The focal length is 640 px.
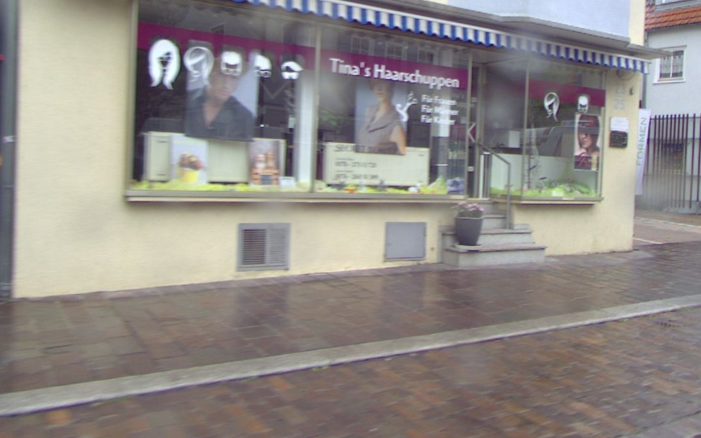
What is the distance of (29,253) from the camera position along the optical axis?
247 inches

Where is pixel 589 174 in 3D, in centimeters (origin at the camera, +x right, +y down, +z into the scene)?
(393, -71, 1063)

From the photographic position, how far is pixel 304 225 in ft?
25.8

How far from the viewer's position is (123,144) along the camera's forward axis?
6.54 metres

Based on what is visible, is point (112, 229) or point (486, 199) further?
point (486, 199)

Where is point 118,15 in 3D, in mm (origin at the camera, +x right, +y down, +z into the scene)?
(-2382, -2013, 6477)

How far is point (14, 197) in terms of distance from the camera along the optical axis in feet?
20.3

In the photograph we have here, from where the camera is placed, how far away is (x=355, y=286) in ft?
27.2

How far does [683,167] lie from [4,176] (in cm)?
1946

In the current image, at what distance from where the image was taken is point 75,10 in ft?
20.4

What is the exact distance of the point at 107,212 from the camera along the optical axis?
21.8 ft

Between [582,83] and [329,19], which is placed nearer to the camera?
[329,19]

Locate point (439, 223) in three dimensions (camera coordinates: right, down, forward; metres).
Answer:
(1.24, 0.05, 8.97)

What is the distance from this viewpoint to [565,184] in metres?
10.2

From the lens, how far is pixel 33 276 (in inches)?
250

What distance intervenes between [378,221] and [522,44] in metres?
3.30

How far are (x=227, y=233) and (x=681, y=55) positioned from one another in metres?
18.0

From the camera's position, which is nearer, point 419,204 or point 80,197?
point 80,197

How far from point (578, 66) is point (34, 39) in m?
8.32

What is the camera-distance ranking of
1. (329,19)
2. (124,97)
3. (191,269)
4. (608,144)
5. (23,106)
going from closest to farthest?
(23,106) < (124,97) < (191,269) < (329,19) < (608,144)

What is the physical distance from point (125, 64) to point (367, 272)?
3778 millimetres

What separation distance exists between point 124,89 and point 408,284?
4391 millimetres

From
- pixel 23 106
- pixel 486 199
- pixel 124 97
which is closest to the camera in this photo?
pixel 23 106
